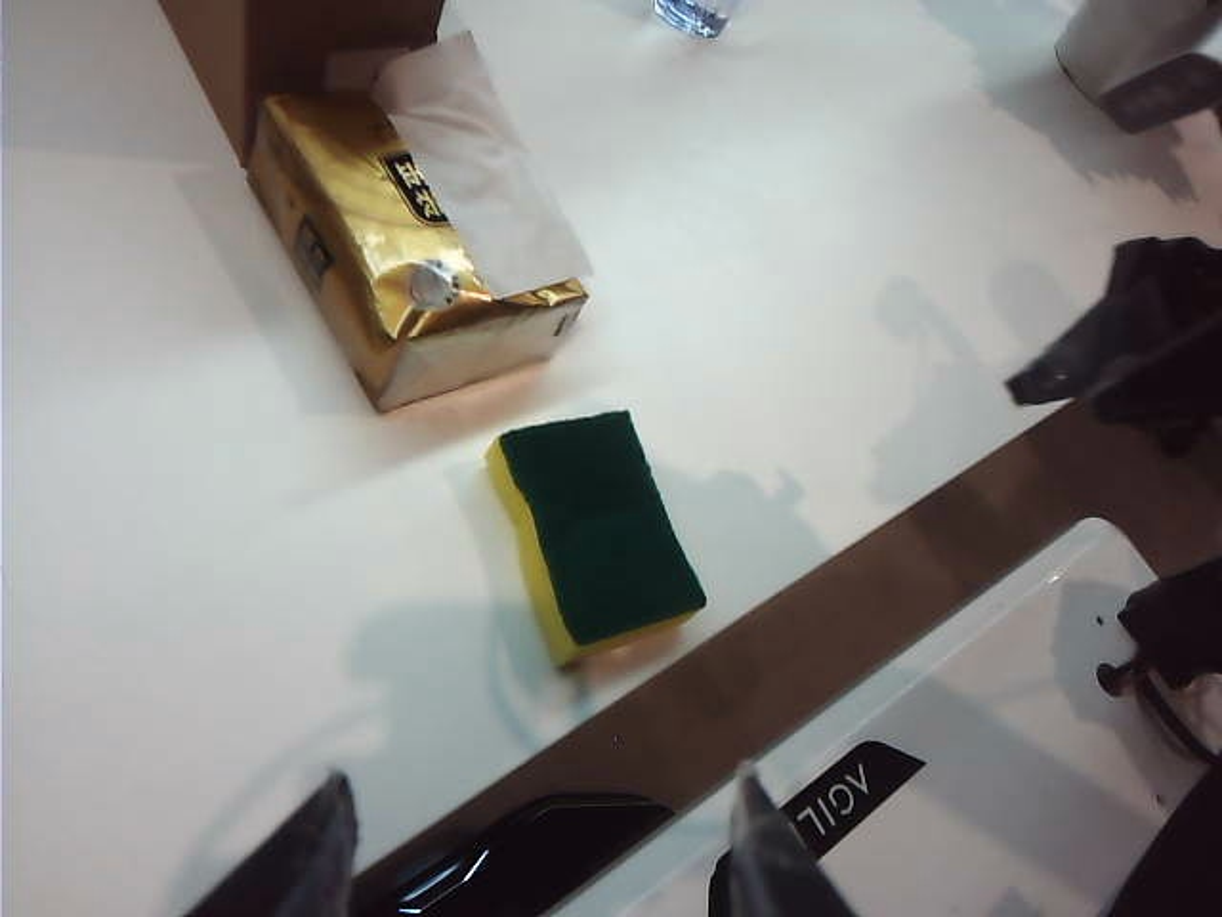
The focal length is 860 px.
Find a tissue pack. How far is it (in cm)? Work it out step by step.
Location: (422, 329)
Endpoints: (254, 148), (506, 370)
Apparent size = sqrt((506 - 254)^2 + (370 - 148)^2) = 336 px
Real size: about 15.0 cm
Distance = focal length * real size / apparent size = 860 * 15.0 / 336 = 38.4 cm
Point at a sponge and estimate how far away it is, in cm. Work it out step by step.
Location: (613, 581)
Endpoints: (553, 424), (632, 637)
Apparent size = sqrt((632 - 553)^2 + (637 - 424)^2) = 227 px
Real size: about 10.4 cm
Distance = focal length * real size / apparent size = 860 * 10.4 / 227 = 39.4 cm
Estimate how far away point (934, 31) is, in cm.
77.5
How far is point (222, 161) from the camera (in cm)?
42.1
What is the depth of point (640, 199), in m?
0.529
